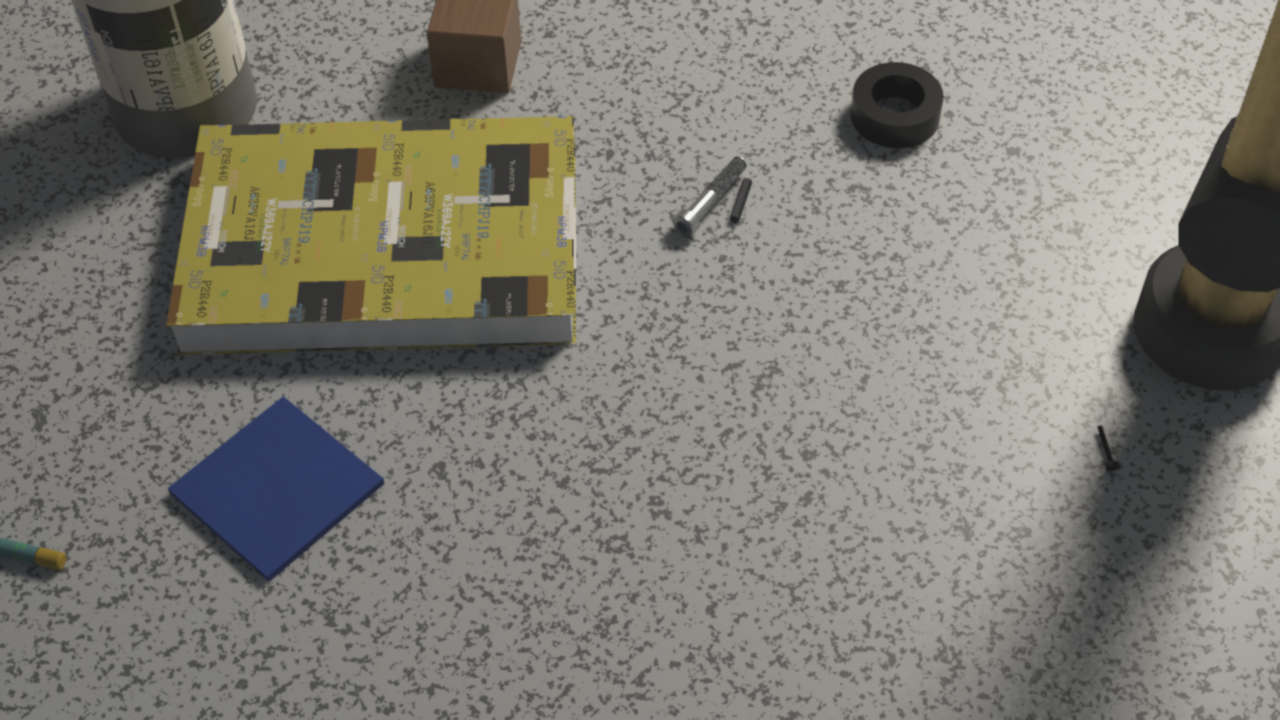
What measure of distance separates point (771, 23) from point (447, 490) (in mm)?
397

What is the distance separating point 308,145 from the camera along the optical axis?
1.053m

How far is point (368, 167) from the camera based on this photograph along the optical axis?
1.042 m

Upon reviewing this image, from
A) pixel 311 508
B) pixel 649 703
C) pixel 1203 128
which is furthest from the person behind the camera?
pixel 1203 128

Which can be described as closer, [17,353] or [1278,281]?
[1278,281]

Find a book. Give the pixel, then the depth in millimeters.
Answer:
(378, 236), 1010 millimeters

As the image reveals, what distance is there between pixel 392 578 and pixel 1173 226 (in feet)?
1.606

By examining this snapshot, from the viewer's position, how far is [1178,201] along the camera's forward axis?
1.055 meters

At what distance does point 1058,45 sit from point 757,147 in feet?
0.690

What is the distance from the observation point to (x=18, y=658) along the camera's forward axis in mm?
884

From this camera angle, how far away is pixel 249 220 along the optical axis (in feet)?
3.342

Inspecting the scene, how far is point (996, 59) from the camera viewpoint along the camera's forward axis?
1.128 m

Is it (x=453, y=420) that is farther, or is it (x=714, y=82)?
(x=714, y=82)

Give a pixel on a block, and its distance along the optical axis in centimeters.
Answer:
(474, 44), 108.4 centimeters

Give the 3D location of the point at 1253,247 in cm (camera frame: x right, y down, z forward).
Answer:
(30.1, -5.5, 88.7)

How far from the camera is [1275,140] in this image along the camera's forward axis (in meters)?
0.846

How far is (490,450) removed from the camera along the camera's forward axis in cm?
95.5

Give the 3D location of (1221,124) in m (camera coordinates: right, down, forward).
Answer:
(0.351, -0.142, 1.092)

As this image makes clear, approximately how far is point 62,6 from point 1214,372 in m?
0.747
